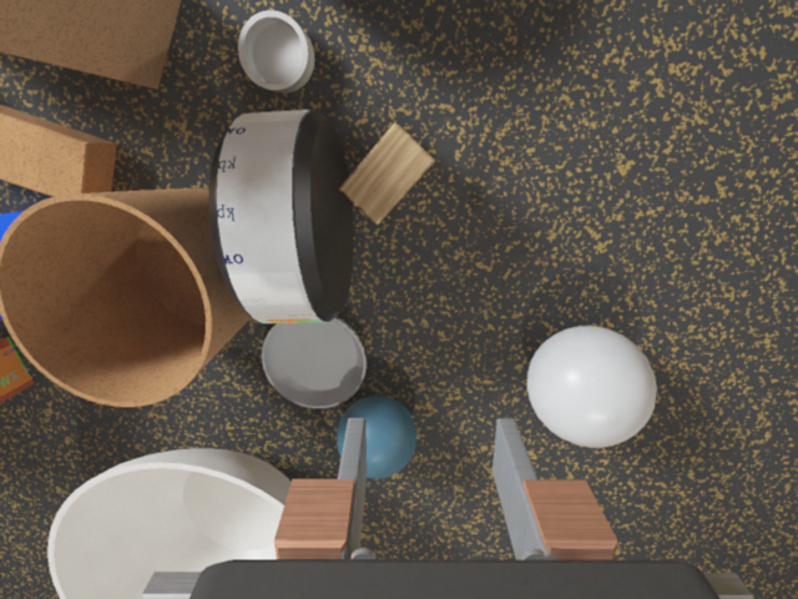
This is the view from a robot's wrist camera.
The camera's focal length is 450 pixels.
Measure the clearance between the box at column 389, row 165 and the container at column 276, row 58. 47 mm
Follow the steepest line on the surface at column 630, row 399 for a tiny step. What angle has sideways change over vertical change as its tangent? 67°
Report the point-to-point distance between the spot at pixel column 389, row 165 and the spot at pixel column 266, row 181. 48 mm
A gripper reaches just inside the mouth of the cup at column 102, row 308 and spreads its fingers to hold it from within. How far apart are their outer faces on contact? 79 mm
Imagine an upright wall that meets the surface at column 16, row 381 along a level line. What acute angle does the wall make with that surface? 0°
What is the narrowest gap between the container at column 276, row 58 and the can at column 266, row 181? 19 mm
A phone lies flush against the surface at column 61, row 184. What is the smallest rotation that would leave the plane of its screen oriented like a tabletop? 0°
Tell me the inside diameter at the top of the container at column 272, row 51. 26 mm
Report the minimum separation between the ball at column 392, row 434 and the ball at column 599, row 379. 61 mm
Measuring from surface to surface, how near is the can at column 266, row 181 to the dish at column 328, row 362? 17 mm
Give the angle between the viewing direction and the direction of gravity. 18°
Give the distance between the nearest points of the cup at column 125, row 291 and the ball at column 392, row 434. 70 mm
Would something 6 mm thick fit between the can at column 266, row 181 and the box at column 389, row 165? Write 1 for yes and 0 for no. 0
